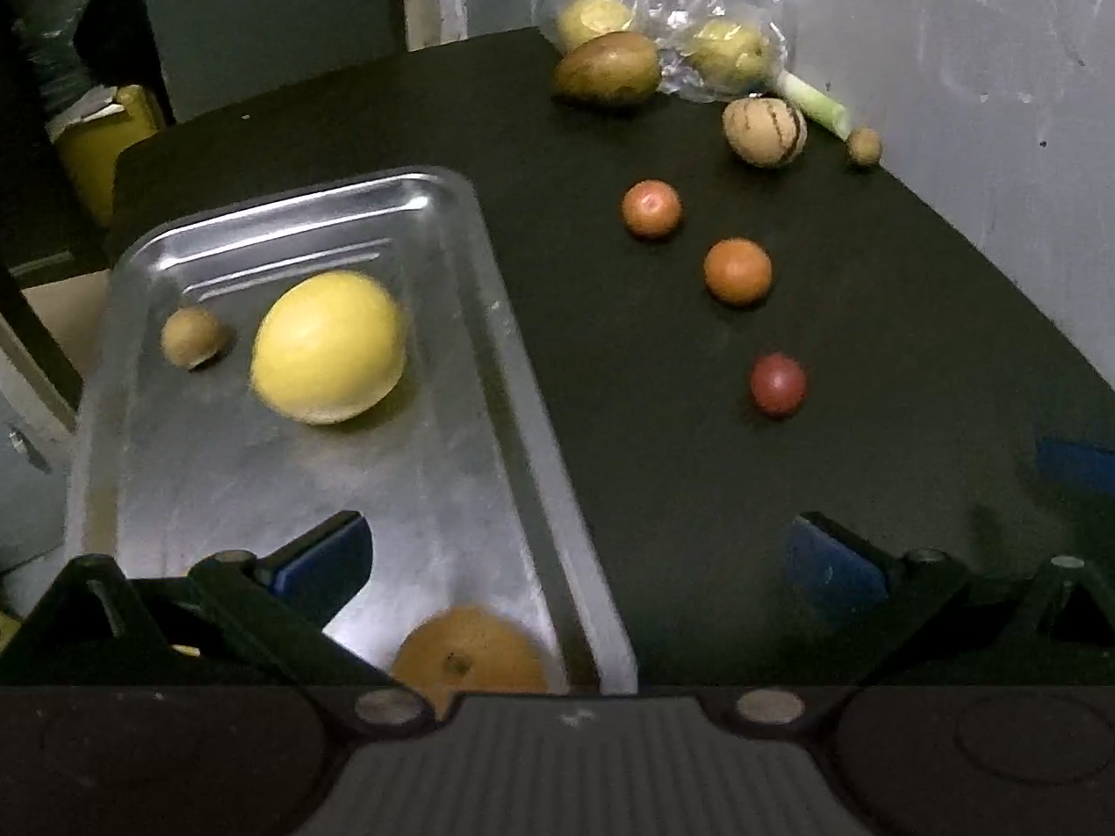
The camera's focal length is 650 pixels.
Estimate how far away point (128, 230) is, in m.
0.33
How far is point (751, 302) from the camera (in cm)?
30.5
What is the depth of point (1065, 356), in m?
0.31
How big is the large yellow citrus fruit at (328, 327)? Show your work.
Physical size ≈ 5.9 cm
Edges: (328, 271), (328, 425)
Size in pixels = 425 - 271 = 154 px
